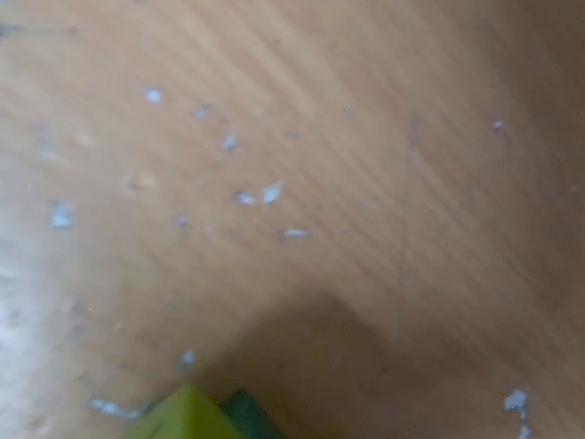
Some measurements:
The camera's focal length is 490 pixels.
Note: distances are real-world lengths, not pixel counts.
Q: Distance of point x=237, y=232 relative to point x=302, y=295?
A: Roughly 1.8 centimeters
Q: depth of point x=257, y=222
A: Roughly 9.6 centimeters
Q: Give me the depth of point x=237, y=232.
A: Roughly 9.5 centimeters
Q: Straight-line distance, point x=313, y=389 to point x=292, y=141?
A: Roughly 4.9 centimeters
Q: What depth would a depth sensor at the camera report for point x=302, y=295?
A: Roughly 9.9 centimeters
